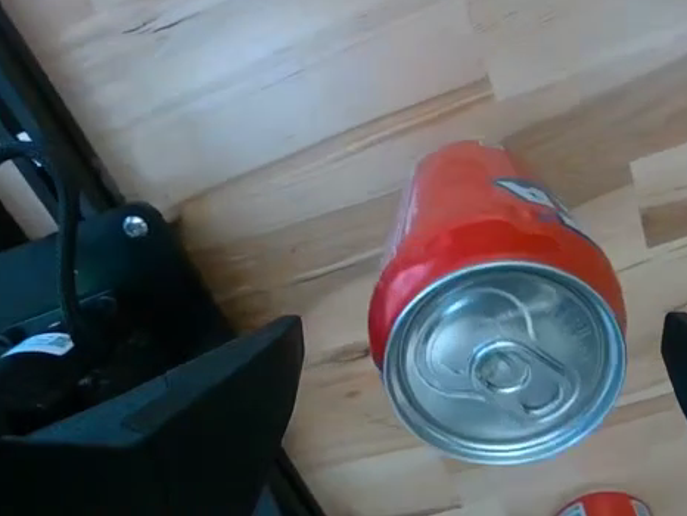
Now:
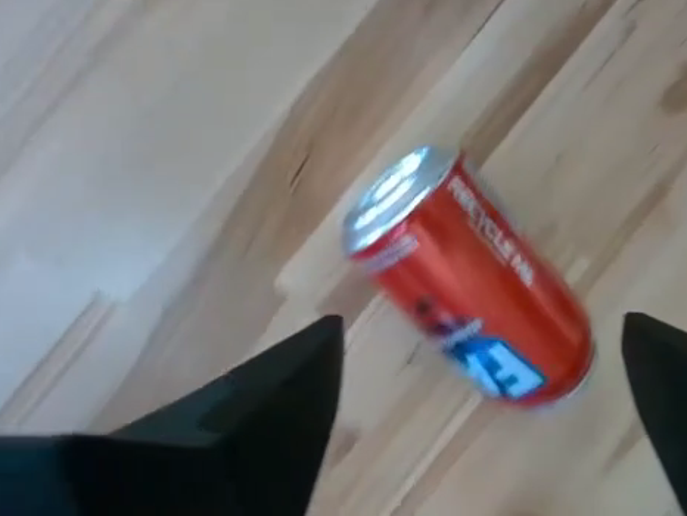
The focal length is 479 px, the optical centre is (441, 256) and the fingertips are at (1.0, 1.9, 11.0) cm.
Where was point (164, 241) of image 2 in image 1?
[572, 63]
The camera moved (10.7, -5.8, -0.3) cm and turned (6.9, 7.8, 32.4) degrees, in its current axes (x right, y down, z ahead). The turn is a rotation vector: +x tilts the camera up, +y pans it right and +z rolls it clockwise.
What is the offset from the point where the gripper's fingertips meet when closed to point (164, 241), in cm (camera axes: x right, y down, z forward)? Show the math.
Same point in image 1: (572, 63)
Lens distortion: small
Without the rotation = (572, 63) rotated by (-6.9, -7.8, -32.4) degrees = (403, 107)
Disparity in x = 403 - 164 = 239 px
Pixels from centre = 403 - 441 = -38 px
Depth = (focal length × move right - pixels from centre × move ahead) / disparity = (479 × 10.7 - (-38) × (-0.3)) / 239 = (5125.3 - 11.4) / 239 = 5113.9 / 239 = 21.4 cm
Right of the camera = (x - centre x) × depth / focal length = (164 - 441) × 21.4 / 479 = -12.4 cm
Down from the camera = (y - centre y) × depth / focal length = (241 - 256) × 21.4 / 479 = -0.7 cm
From the fingertips = (right, down, depth) - fingertips = (-12.4, -0.7, 21.4) - (1.0, 1.9, 11.0) = (-13.4, -2.6, 10.4) cm
Between the fingers? no
